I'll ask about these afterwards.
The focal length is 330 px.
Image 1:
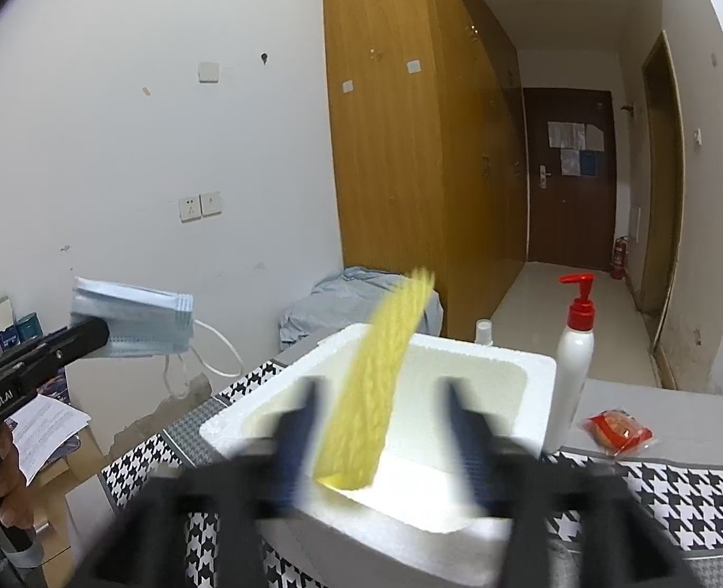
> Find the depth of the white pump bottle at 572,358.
24.5 centimetres
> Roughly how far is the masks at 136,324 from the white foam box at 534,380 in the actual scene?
24.9 centimetres
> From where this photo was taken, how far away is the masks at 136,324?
16.3 centimetres
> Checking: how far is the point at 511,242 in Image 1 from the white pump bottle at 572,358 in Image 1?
256.7 centimetres
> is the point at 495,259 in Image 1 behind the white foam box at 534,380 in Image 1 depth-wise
yes
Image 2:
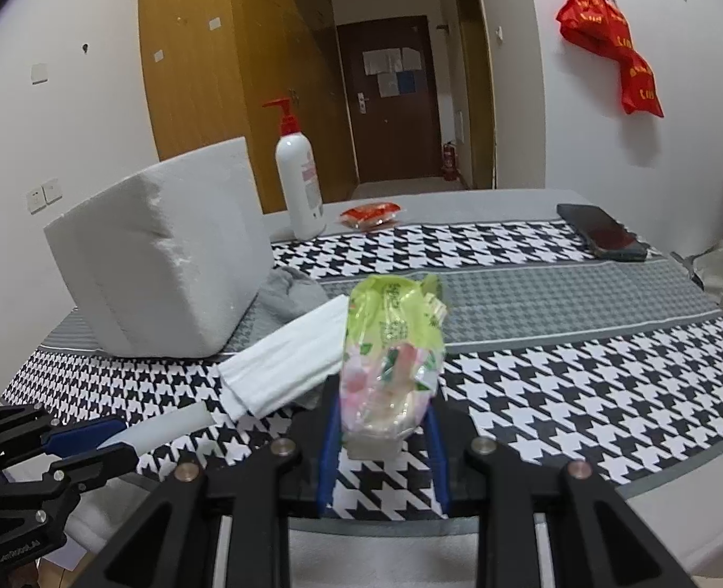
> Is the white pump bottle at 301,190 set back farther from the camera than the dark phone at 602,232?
yes
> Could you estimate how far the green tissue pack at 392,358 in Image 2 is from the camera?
10.6 centimetres
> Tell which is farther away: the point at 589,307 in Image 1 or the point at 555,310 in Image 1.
the point at 555,310 in Image 1
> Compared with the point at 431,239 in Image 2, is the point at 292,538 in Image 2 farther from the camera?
no
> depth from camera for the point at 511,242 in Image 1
252.5 centimetres
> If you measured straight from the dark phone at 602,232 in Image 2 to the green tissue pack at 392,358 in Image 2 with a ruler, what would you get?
35.4 centimetres
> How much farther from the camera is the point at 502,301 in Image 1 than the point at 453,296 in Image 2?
218.2 centimetres
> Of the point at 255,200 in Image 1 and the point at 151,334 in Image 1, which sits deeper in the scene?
the point at 255,200 in Image 1
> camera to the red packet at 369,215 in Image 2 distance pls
41.2 centimetres
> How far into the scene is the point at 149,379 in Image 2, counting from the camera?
23.7 centimetres
